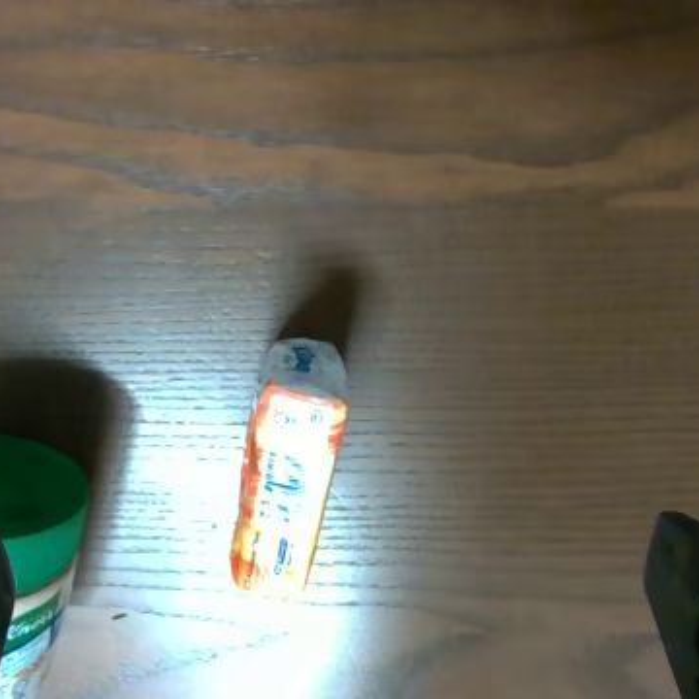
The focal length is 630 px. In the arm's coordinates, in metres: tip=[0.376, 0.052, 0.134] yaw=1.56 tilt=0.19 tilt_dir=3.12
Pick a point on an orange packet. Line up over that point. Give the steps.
Orange packet: at (296, 428)
Going straight down, the gripper lands at: (315, 388)
Offset right in the image ≈ -0.006 m
Offset up in the image ≈ -0.011 m
Image right, in the arm's axes = (cos(yaw), sin(yaw)) = (cos(1.56), sin(1.56)) = (0.011, 1.000)
Image up, in the arm's axes = (-sin(yaw), cos(yaw)) = (-1.000, 0.011)
Move = offset right × image right + offset up × image up = -0.006 × (0.011, 1.000) + (-0.011) × (-1.000, 0.011) = (0.011, -0.006) m
New position = tip + move = (0.376, 0.052) + (0.011, -0.006) = (0.387, 0.046) m
Length of the move = √(0.011² + (-0.006)²) = 0.013 m
Already lined up (within 0.02 m)? 0.013 < 0.02, so yes
